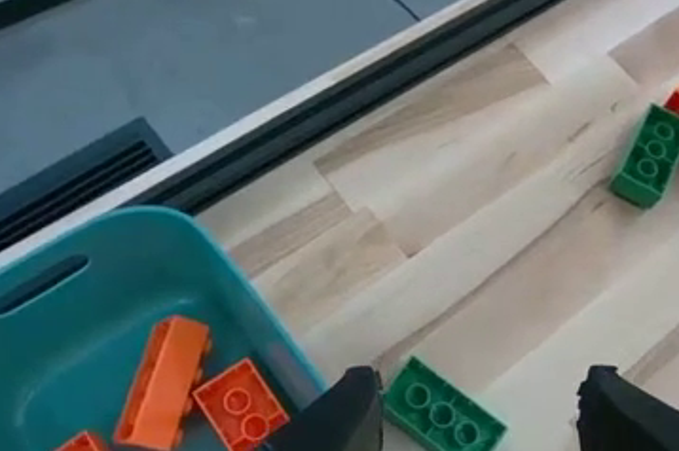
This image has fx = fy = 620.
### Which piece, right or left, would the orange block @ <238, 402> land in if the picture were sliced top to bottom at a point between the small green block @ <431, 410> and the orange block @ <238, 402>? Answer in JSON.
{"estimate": "left"}

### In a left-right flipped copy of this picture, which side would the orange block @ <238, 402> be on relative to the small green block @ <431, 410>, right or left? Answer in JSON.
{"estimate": "right"}

